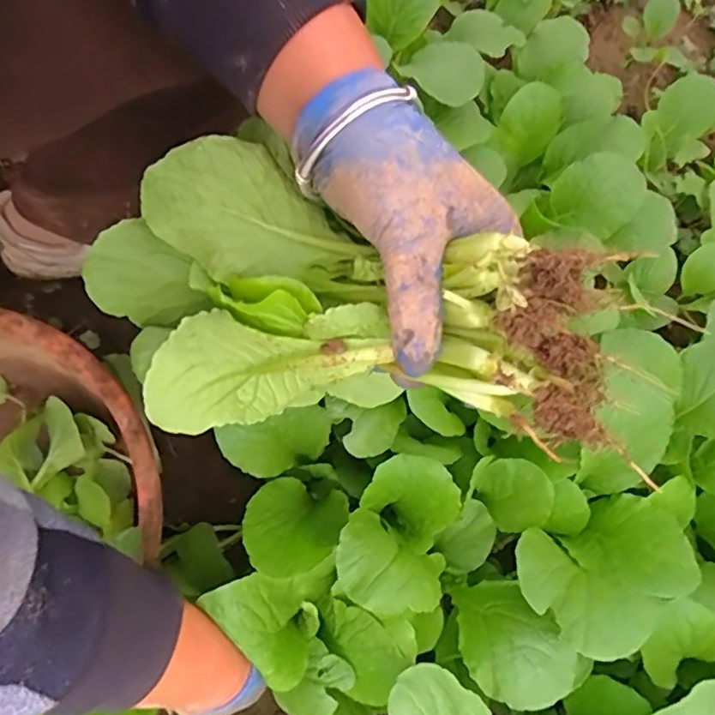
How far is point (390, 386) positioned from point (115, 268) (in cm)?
20.1

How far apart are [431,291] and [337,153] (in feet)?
0.24

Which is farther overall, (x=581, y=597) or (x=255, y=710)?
(x=255, y=710)

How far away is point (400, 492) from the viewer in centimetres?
45.8

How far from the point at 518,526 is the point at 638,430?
0.411 ft

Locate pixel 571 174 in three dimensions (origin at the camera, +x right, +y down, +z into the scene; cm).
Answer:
(20.5, -17.5, 56.7)

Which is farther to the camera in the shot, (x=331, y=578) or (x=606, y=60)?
(x=606, y=60)

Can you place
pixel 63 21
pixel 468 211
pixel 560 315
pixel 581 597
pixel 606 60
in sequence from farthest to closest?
pixel 606 60 > pixel 581 597 > pixel 63 21 > pixel 468 211 > pixel 560 315

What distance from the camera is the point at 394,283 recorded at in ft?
0.80

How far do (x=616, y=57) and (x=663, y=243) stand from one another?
0.31 m

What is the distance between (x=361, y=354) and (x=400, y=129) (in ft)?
0.32

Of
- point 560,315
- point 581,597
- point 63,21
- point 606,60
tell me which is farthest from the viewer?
point 606,60

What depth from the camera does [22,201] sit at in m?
0.54

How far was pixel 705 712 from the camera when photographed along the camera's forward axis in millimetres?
407

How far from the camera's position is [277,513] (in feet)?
1.49

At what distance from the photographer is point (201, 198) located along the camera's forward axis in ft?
0.97

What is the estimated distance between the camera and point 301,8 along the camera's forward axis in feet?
0.82

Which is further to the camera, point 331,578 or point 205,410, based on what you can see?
point 331,578

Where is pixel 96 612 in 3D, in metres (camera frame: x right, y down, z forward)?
(-0.136, 0.133, 0.308)

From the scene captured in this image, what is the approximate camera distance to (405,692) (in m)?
0.40

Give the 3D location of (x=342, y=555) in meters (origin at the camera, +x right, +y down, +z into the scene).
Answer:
(-0.010, 0.134, 0.402)

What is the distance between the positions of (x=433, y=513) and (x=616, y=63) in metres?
0.63

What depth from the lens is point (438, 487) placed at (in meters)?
0.45
